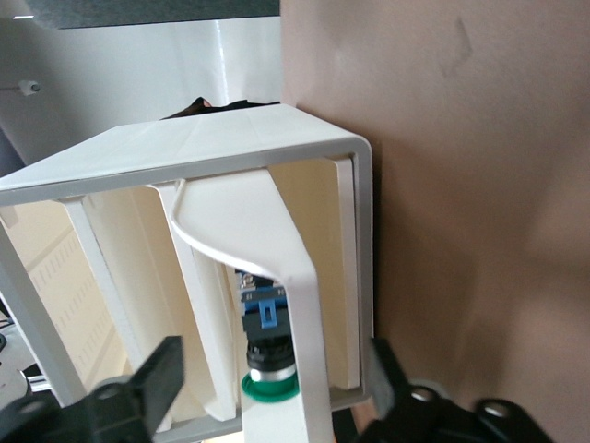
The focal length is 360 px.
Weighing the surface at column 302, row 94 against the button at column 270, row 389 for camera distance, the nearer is the button at column 270, row 389.
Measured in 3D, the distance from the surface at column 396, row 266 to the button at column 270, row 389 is 13.1 cm.
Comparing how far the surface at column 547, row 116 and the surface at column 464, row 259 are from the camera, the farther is the surface at column 464, row 259.
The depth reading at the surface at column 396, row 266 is 27.5 cm.
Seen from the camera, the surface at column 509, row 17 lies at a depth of 13.6 cm.
